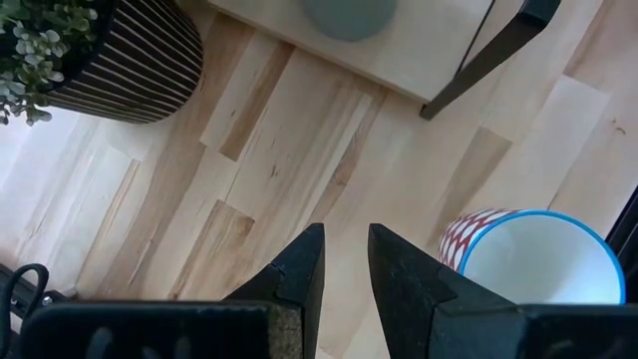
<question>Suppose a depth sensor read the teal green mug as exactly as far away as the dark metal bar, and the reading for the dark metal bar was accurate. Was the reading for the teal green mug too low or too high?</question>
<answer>too low</answer>
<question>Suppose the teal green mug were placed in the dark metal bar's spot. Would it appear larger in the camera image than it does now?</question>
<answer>yes</answer>
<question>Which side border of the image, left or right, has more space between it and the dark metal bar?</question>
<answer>left</answer>
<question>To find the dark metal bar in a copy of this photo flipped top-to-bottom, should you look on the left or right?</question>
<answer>right</answer>
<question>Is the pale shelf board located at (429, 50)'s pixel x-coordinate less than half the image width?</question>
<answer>no</answer>
